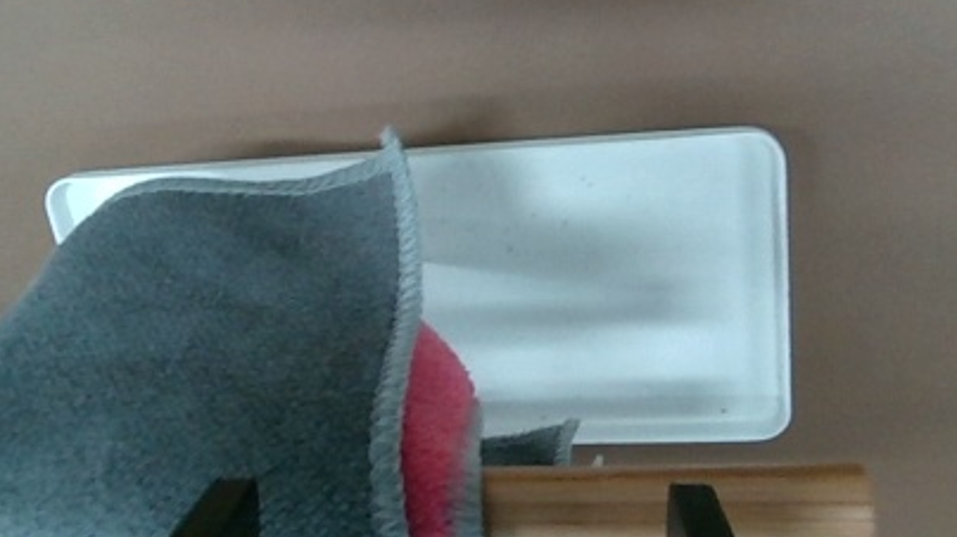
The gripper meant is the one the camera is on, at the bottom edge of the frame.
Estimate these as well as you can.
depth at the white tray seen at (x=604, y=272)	29.6 cm
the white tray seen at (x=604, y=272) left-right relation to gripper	Right
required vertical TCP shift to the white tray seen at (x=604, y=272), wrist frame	Up: 1.8 cm
